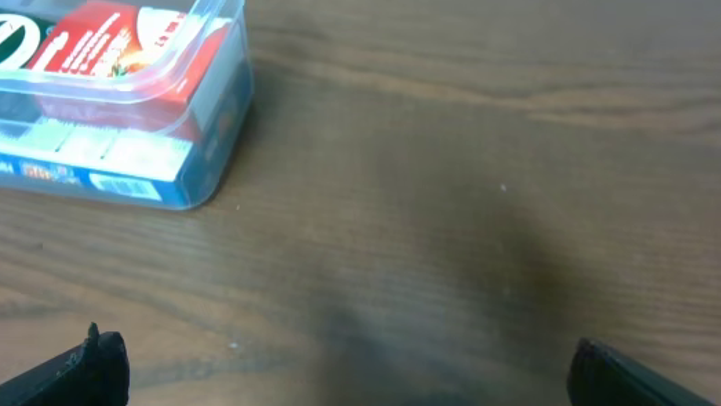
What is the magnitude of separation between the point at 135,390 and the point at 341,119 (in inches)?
7.35

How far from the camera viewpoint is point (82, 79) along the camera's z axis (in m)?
0.187

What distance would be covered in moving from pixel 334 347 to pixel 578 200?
159 mm

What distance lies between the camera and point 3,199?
24.5 centimetres

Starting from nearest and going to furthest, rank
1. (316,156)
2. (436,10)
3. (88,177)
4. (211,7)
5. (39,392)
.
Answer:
(39,392)
(211,7)
(88,177)
(316,156)
(436,10)

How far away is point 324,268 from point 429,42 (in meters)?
0.198

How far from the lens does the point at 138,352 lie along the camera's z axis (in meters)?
0.201

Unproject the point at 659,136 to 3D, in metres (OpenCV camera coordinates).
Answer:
(0.189, -0.042, 0.286)

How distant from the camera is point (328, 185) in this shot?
0.257 m

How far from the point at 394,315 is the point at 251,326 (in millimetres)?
68

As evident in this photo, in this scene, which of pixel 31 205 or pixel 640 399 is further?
pixel 31 205

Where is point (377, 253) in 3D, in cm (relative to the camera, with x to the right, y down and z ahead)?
(0.9, 2.6, 23.3)

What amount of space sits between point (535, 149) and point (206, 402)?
22.8 cm

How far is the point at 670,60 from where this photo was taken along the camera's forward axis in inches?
12.95

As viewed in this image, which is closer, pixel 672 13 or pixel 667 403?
pixel 667 403

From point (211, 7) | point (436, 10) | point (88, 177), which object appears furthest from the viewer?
point (436, 10)

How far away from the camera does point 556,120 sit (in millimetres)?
291

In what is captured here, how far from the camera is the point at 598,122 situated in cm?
29.1

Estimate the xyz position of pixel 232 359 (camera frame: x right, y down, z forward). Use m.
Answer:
(-0.058, 0.071, 0.201)

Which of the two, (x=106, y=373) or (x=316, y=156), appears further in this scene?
(x=316, y=156)

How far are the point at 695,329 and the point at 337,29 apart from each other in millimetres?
289

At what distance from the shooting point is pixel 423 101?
0.298m

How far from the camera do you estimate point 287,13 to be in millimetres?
351
